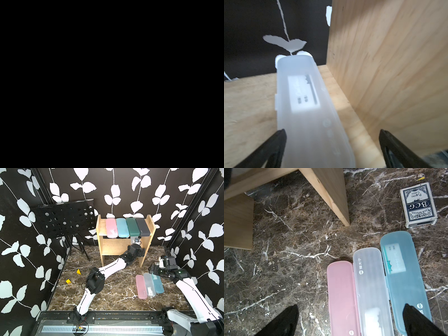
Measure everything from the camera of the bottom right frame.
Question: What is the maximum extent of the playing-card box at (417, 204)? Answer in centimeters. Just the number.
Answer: 9.5

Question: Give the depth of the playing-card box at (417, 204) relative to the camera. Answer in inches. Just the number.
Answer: 10.5

